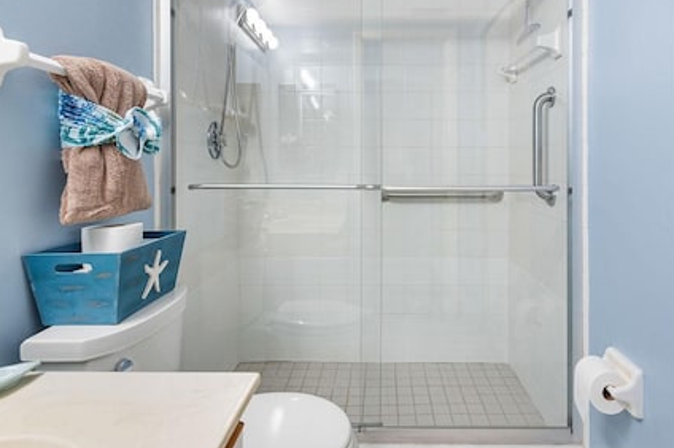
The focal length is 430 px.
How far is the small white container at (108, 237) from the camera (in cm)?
108.7
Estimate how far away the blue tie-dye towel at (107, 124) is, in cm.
104.6
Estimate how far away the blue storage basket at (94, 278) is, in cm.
99.7
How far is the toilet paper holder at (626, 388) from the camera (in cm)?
119.2
